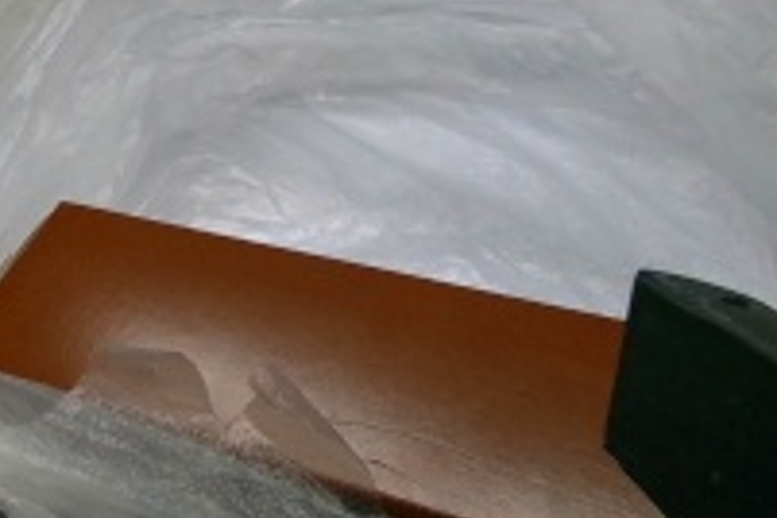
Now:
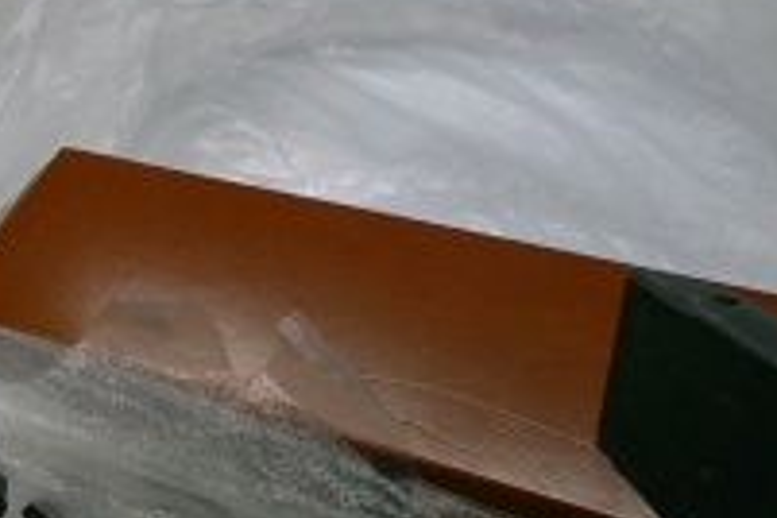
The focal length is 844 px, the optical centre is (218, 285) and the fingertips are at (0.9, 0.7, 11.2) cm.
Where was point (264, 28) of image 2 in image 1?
[256, 78]
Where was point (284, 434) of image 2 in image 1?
[261, 474]
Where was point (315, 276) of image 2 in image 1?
[293, 324]
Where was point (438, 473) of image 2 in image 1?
[402, 509]
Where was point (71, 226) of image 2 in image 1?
[67, 277]
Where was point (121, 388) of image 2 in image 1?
[113, 431]
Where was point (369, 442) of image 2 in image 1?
[339, 481]
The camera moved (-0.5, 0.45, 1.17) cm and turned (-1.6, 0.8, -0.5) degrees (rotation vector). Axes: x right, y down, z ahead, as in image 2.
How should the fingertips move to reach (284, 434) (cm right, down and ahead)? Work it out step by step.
Match in image 1: (261, 474)
Lens distortion: small
Without the rotation = (261, 474) rotated by (1.6, -0.8, 0.5) degrees = (247, 450)
Shift in x = 247 - 284 = -37 px
Pixels from centre = 247 - 218 = 29 px
Depth = (focal length * move right - pixels from centre * move ahead) / shift = (844 * (-0.5) - 29 * 1.17) / (-37) = (-422 - 33.93) / (-37) = -455.93 / (-37) = 12.3 cm
Right of the camera = (x - centre x) * depth / focal length = (284 - 218) * 12.3 / 844 = 1.0 cm
Down from the camera = (y - centre y) * depth / focal length = (434 - 285) * 12.3 / 844 = 2.2 cm
From the fingertips = (right, down, depth) - fingertips = (1.0, 2.2, 12.3) - (0.9, 0.7, 11.2) = (0.1, 1.5, 1.1) cm
Would closing now pinch that exact spot? maybe
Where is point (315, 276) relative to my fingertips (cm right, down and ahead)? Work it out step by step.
Match in image 1: (293, 324)
Lens distortion: small
Without the rotation = (293, 324) rotated by (1.6, -0.8, 0.5) degrees = (281, 301)
Shift in x = 281 - 315 = -34 px
Pixels from centre = 281 - 218 = 63 px
Depth = (focal length * move right - pixels from centre * move ahead) / shift = (844 * (-0.5) - 63 * 1.17) / (-34) = (-422 - 73.71) / (-34) = -495.71 / (-34) = 14.6 cm
Right of the camera = (x - centre x) * depth / focal length = (315 - 218) * 14.6 / 844 = 1.7 cm
Down from the camera = (y - centre y) * depth / focal length = (276 - 285) * 14.6 / 844 = -0.2 cm
From the fingertips = (right, down, depth) - fingertips = (1.7, -0.2, 14.6) - (0.9, 0.7, 11.2) = (0.8, -0.9, 3.4) cm
Would closing now pinch that exact spot? no
